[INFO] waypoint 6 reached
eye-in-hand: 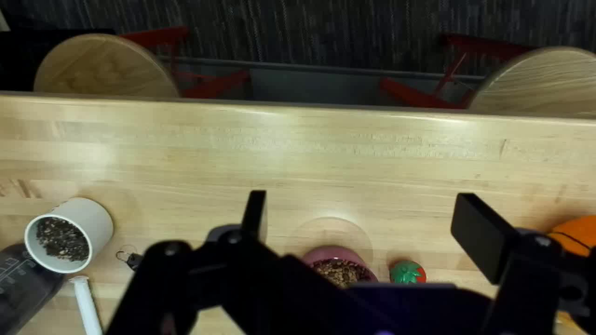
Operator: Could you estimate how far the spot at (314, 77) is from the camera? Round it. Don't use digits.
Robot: One hundred twenty-nine centimetres.
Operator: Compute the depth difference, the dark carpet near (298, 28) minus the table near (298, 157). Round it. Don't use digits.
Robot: Eighty-two centimetres.
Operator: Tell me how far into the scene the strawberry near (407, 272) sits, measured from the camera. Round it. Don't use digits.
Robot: Forty-three centimetres.
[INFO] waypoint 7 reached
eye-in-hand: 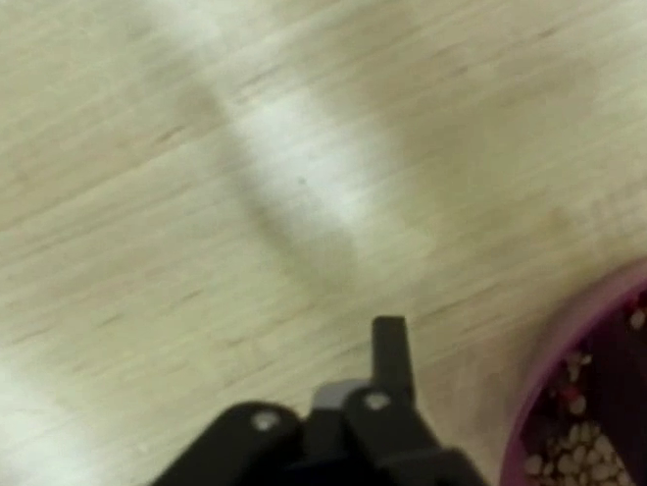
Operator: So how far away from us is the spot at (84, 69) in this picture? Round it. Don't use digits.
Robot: Twenty centimetres.
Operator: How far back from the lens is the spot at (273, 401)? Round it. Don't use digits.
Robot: Twenty-one centimetres.
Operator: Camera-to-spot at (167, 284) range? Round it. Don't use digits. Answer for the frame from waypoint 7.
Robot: Twenty centimetres.
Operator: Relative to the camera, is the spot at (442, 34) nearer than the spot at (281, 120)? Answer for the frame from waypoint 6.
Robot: No.
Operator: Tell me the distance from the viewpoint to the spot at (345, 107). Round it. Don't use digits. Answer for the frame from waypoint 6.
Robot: Forty centimetres.
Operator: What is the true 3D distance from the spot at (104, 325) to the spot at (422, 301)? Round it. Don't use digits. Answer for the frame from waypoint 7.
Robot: Nine centimetres.
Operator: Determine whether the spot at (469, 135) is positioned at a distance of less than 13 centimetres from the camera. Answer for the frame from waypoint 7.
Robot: No.
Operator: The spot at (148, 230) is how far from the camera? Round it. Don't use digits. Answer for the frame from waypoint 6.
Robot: Forty-six centimetres.
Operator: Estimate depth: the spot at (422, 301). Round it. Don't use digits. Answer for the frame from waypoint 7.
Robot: Twenty centimetres.
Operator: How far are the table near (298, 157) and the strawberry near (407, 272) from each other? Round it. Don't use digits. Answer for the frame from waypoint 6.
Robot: Twenty centimetres.
